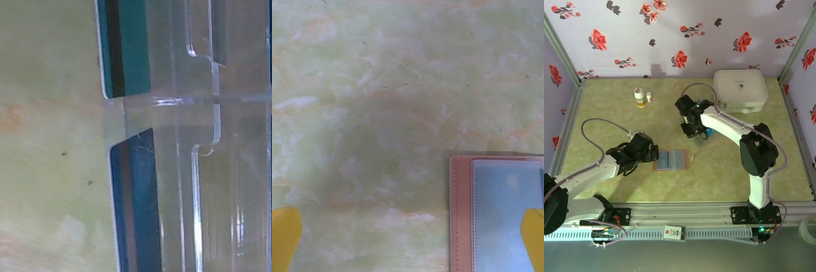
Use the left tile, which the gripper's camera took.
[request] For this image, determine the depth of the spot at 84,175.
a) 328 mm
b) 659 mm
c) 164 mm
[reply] c
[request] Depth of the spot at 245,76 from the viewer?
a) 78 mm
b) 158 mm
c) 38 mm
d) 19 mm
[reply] b
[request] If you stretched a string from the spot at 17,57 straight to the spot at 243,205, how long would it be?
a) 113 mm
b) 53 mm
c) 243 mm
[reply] a
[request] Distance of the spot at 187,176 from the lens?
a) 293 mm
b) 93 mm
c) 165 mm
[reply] c
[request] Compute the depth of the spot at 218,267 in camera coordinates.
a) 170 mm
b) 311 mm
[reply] a
